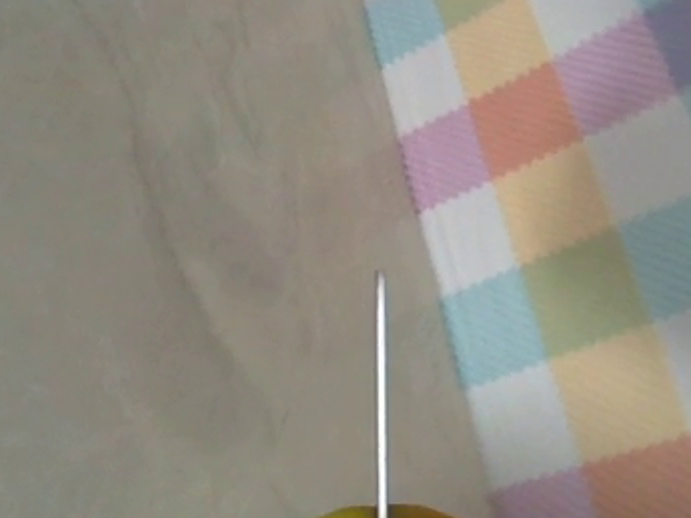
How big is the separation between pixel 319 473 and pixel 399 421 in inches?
4.73

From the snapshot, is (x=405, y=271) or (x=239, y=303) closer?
(x=239, y=303)

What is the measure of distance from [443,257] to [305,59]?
0.218 metres

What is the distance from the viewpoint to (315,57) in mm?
699

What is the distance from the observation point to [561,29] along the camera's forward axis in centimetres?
72.5

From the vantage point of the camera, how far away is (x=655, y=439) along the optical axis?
59.2cm

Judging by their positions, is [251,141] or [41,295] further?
[251,141]

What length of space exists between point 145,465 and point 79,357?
56mm

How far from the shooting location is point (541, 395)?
648 millimetres

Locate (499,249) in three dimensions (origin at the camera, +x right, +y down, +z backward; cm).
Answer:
(13.9, -0.9, -70.2)

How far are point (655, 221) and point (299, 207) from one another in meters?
0.294

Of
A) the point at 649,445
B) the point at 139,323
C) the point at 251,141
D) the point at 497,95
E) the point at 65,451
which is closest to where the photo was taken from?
the point at 65,451

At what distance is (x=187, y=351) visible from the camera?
1.334 feet

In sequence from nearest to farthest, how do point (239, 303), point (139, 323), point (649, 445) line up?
point (139, 323) < point (239, 303) < point (649, 445)

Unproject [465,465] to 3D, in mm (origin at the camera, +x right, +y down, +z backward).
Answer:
(97, 165, -628)

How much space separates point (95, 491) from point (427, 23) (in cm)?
62.2

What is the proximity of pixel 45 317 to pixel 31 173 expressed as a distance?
0.234 ft

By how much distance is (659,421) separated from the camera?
59.3 cm

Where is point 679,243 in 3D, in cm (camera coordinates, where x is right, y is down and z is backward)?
(26.7, -1.3, -61.7)

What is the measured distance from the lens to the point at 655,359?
1.989 feet

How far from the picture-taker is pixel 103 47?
0.448 metres

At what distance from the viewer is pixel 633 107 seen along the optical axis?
66.7 centimetres

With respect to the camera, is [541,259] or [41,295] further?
[541,259]
